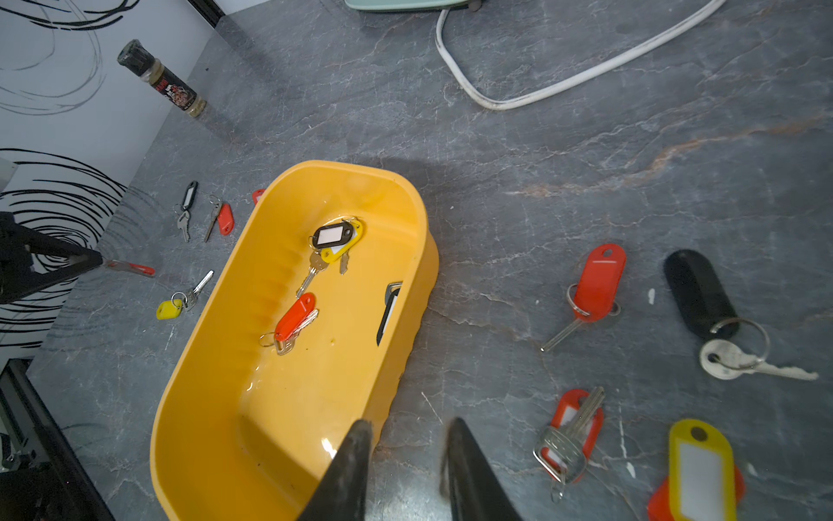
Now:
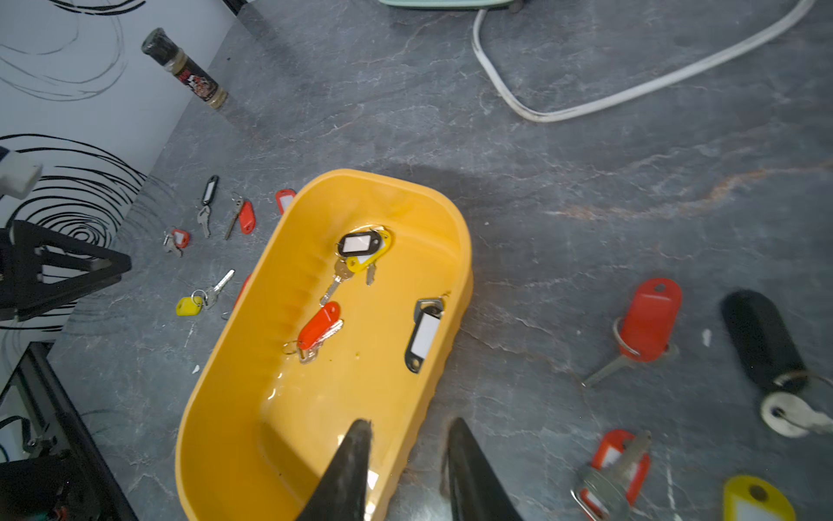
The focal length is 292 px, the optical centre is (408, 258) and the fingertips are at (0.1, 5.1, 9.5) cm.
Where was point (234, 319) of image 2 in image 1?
[207, 312]
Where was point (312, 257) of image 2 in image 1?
[287, 250]
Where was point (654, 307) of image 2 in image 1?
[602, 270]
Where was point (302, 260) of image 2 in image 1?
[277, 254]
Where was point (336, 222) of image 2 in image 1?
[310, 215]
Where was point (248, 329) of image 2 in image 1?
[222, 322]
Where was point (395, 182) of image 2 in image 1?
[361, 169]
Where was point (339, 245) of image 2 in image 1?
[314, 238]
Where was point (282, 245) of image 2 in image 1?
[254, 239]
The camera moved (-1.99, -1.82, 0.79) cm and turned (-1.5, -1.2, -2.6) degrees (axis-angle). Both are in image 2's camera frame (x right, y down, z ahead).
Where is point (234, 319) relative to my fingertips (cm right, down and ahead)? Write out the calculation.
In image 1: (207, 312)
Lens distortion: small
With the camera's turn undone = (207, 312) rotated by (1.5, 1.2, 2.6) degrees = (215, 295)
Disparity in y = 295 − 319 = -24 px
Pixels from centre = 295 − 258 = 37 px
Depth = (focal length × move down − pixels from centre × move ahead) / disparity = (292 × (-1.82) − 37 × 0.79) / (-24) = (-531.44 − 29.23) / (-24) = -560.67 / (-24) = 23.4 cm
Right of the camera ≈ -14.0 cm
Down from the camera ≈ 4.5 cm
Offset = (right, down, depth) − fingertips = (-14.0, 4.5, 23.4) − (0.1, 5.1, 9.5) = (-14.1, -0.6, 13.9) cm
Would closing now pinch that exact spot? no
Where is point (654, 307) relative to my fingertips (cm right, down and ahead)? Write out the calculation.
In image 1: (602, 270)
Lens distortion: small
With the camera's turn undone = (602, 270) rotated by (1.5, 1.2, 2.6) degrees = (610, 272)
Disparity in x = 610 − 654 = -44 px
Pixels from centre = 610 − 408 = 202 px
Depth = (focal length × move right − pixels from centre × move ahead) / disparity = (292 × (-1.99) − 202 × 0.79) / (-44) = (-581.08 − 159.58) / (-44) = -740.66 / (-44) = 16.8 cm
Right of the camera ≈ 14.2 cm
Down from the camera ≈ 2.6 cm
Offset = (right, down, depth) − fingertips = (14.2, 2.6, 16.8) − (0.1, 5.1, 9.5) = (14.1, -2.5, 7.3) cm
Would closing now pinch that exact spot? no
